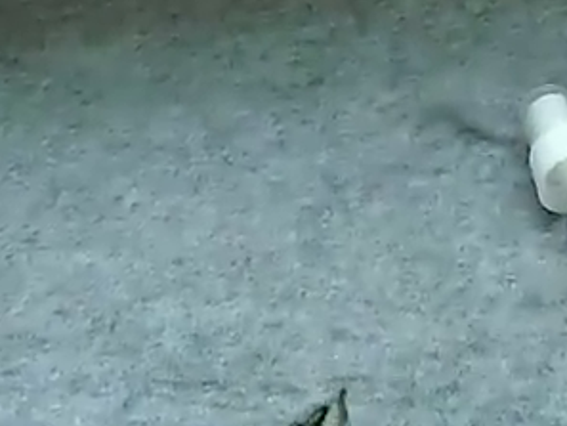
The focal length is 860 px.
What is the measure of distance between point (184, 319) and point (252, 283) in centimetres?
2.5

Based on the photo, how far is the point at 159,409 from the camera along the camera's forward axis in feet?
0.84

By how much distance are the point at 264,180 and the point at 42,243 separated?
0.277 ft

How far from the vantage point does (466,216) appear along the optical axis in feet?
0.88

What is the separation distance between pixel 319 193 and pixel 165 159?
70 mm

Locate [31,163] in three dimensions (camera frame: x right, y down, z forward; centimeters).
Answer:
(-10.0, -1.9, 36.0)

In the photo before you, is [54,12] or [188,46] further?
[54,12]

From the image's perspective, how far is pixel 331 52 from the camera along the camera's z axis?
13.79 inches

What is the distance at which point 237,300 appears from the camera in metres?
0.28

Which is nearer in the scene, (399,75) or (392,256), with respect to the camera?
(392,256)

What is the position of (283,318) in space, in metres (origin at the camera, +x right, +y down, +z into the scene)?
(0.000, 0.032, 0.265)

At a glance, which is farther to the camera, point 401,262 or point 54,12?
point 54,12

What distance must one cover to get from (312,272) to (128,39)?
6.96 inches

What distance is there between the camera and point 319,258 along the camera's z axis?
0.28 m

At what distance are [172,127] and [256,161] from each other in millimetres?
47

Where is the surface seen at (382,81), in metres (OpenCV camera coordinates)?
(0.037, -0.049, 0.327)

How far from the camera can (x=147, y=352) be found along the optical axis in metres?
0.27

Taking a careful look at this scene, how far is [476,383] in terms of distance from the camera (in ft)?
0.75

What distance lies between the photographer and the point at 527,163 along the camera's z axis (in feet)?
0.91

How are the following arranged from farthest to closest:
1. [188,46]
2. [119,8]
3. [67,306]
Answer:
[119,8]
[188,46]
[67,306]

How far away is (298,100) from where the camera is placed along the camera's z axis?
13.23 inches

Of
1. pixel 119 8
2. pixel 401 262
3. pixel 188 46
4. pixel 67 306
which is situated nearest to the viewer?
pixel 401 262
